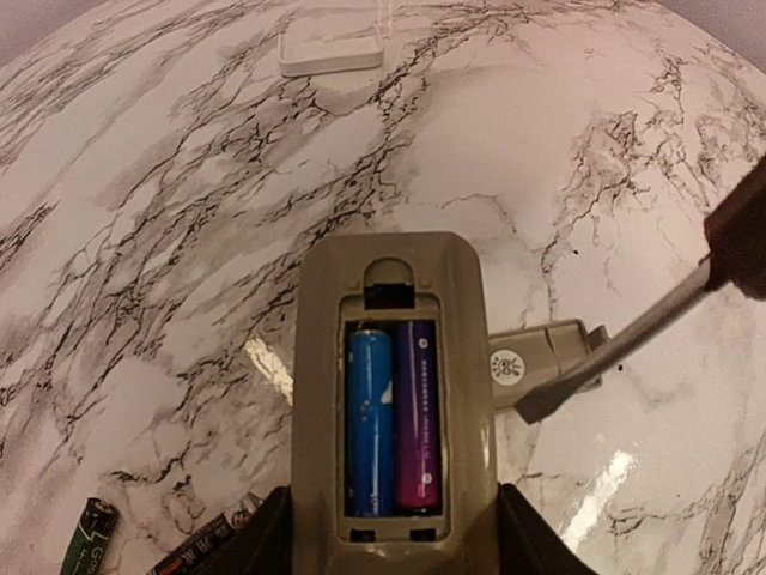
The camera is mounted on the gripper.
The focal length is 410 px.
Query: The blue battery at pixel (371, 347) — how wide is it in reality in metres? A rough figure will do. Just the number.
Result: 0.01
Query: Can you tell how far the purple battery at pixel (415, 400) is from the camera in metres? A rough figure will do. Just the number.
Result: 0.09
